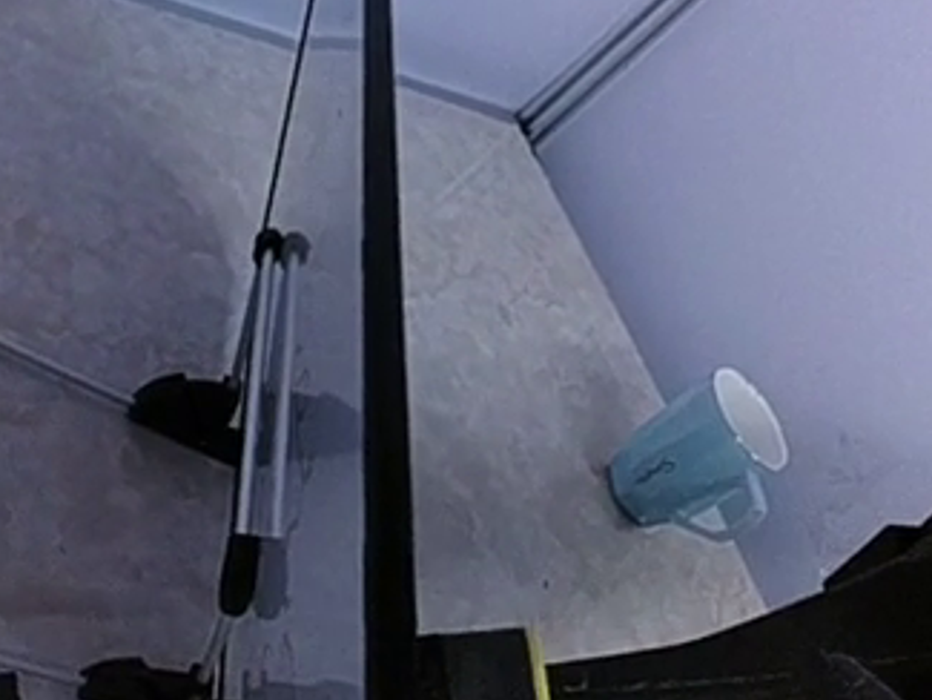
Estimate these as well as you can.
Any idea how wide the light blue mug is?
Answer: 12.2 centimeters.
